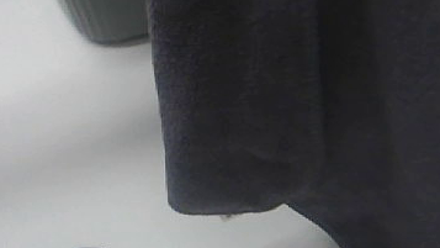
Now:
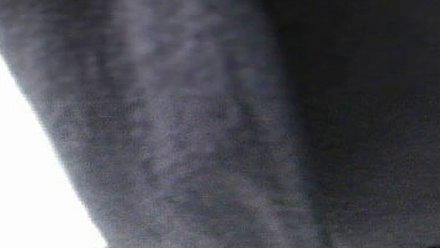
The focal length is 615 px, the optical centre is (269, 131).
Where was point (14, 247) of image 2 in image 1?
out of view
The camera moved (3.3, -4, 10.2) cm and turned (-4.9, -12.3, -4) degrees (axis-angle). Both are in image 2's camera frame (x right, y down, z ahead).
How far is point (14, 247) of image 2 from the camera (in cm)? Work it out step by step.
Same point in image 1: out of view, so can't triangulate
Depth ≈ 26.4 cm
